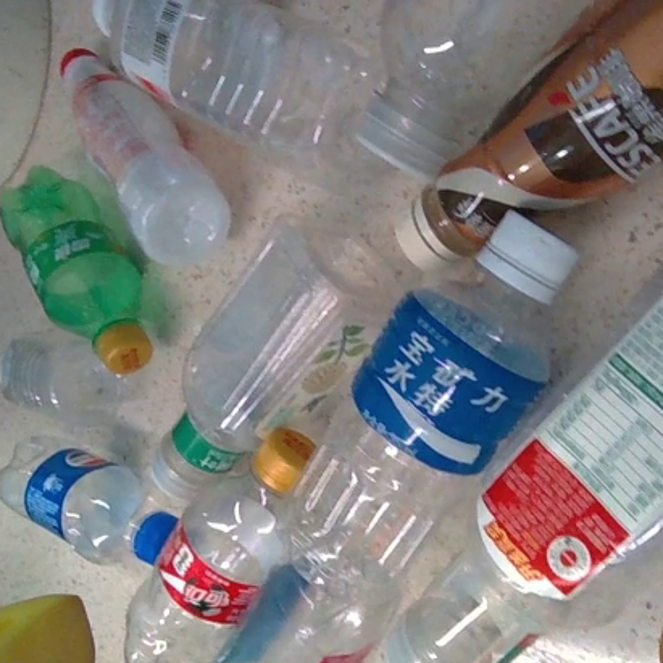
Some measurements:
Query: Would the green bottle at <84, 281> make it through a 9.1 centimetres-wide passage? Return a boolean.
Result: True
Query: Estimate the true distance between the green bottle at <84, 281> and the white-labelled bottle at <175, 205>. I need it in cm. A rough figure will do. Answer in a sentence.
Result: From the green bottle at <84, 281> to the white-labelled bottle at <175, 205> it is 10 centimetres.
Query: Which of the brown Nescafe bottle at <647, 79> and the white-labelled bottle at <175, 205> is the camera farther from? Answer in a sentence.
Result: Comparing the white-labelled bottle at <175, 205> and the brown Nescafe bottle at <647, 79>, the more distant object is the white-labelled bottle.
Query: Estimate the distance between the camera and the green bottle at <84, 281>. I need it in cm. A rough figure will do. Answer in a sentence.
Result: In this image, the depth of the green bottle at <84, 281> is roughly 38 centimetres.
